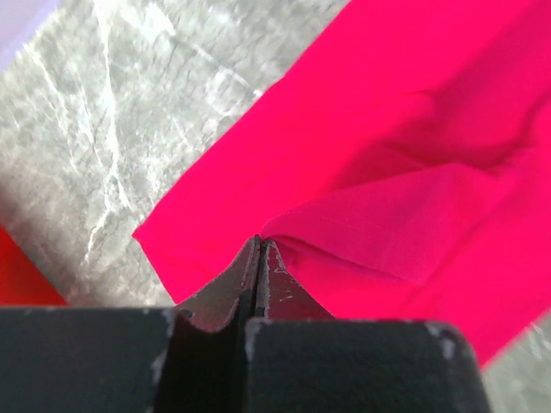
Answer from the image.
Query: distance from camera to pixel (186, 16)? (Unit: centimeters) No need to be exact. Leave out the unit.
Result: 28
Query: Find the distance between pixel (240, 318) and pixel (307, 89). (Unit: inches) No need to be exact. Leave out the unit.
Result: 9
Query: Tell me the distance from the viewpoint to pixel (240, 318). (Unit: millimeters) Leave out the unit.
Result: 75
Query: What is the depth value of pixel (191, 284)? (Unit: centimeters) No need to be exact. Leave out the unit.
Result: 29
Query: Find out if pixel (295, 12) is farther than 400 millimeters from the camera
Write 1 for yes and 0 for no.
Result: 0
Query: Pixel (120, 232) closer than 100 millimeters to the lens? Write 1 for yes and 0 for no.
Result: 0
